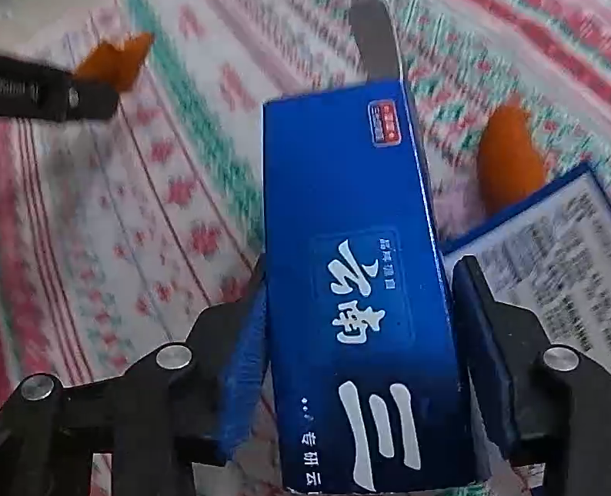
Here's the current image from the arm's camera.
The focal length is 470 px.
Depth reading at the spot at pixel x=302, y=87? The spot at pixel x=302, y=87 appears at a camera distance of 21.6 centimetres.
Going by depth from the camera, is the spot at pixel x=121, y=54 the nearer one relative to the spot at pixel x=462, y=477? no
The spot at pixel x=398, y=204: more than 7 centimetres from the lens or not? yes
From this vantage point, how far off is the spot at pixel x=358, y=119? The spot at pixel x=358, y=119 lies at roughly 11.5 centimetres from the camera.
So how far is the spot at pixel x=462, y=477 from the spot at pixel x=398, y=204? The Euclidean distance from the spot at pixel x=462, y=477 to the spot at pixel x=398, y=204 measures 6.2 centimetres.
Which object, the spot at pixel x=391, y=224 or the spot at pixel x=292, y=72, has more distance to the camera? Of the spot at pixel x=391, y=224 and the spot at pixel x=292, y=72, the one with the larger depth is the spot at pixel x=292, y=72.
